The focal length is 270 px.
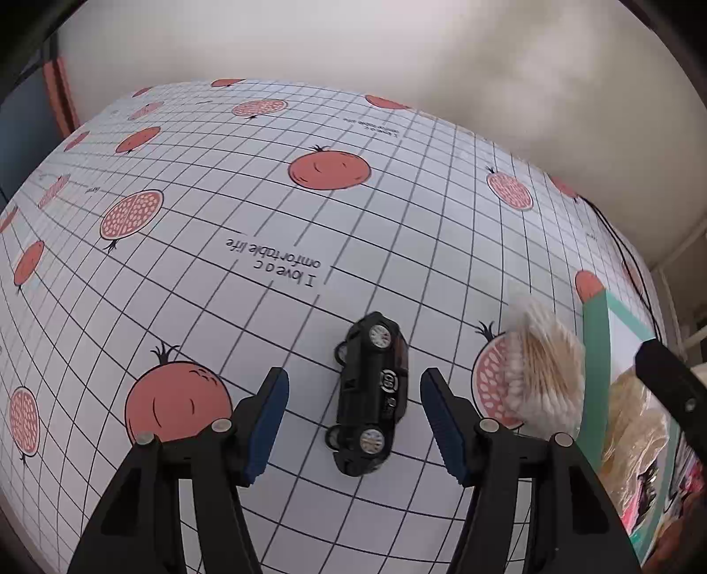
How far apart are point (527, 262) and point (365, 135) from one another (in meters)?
0.208

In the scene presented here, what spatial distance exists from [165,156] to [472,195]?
0.322 m

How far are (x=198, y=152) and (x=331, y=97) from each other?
8.04 inches

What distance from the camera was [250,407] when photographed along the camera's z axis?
78mm

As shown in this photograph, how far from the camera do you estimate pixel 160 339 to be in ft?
0.429

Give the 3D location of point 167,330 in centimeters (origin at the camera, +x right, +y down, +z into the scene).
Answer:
(-11.0, 1.6, 13.4)

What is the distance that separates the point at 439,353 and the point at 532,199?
0.802 feet

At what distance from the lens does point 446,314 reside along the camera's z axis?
16.4 cm

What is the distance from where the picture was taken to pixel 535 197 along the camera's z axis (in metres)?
0.257

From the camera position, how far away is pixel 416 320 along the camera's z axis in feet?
0.522

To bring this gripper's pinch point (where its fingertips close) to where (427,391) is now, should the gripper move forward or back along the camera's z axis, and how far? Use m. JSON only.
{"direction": "back", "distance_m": 0.030}

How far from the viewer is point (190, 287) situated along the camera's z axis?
149 mm

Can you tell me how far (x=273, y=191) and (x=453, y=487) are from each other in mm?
235

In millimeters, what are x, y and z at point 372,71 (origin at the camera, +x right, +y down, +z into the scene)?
(33, -384, 324)

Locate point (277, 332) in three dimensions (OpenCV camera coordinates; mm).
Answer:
(-41, 16, 144)

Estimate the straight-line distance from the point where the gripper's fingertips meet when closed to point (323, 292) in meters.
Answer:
0.053

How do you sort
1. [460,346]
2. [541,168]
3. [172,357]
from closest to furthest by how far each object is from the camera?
[172,357] < [460,346] < [541,168]

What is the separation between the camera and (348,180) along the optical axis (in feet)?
0.690

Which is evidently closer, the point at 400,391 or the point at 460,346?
the point at 400,391

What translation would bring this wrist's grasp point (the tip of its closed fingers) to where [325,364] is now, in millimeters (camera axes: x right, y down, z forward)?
(-14, -3, 10)

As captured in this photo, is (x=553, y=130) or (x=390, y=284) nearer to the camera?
(x=390, y=284)

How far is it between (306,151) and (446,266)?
166 mm

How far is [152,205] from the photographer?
17.5 cm

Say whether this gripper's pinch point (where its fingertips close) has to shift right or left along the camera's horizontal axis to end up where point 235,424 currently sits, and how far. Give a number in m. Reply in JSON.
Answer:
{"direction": "left", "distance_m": 0.034}

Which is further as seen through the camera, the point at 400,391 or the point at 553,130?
the point at 553,130

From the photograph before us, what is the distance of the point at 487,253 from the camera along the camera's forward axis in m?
0.195

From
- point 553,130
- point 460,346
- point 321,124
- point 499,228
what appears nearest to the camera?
point 460,346
